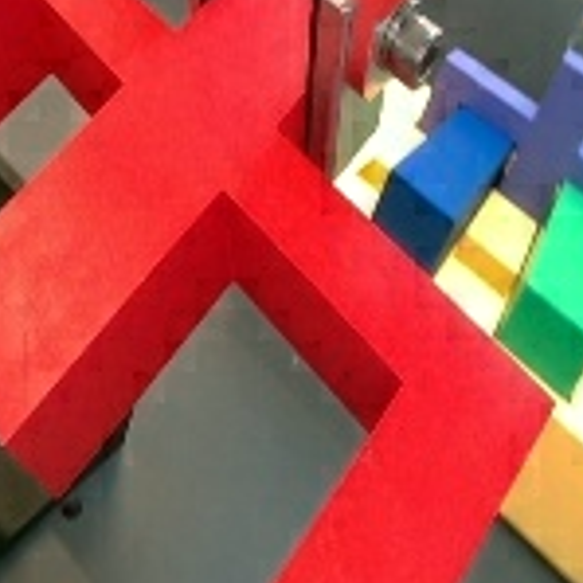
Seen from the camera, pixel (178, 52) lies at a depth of 13.5 cm.
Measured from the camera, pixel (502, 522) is 31.3 cm away.
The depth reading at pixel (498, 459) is 10.6 cm.
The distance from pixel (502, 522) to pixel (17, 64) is 26.8 cm.
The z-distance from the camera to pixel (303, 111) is 13.5 cm.
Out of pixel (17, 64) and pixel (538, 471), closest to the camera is pixel (17, 64).
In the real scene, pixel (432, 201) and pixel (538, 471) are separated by 10.4 cm, point to point.
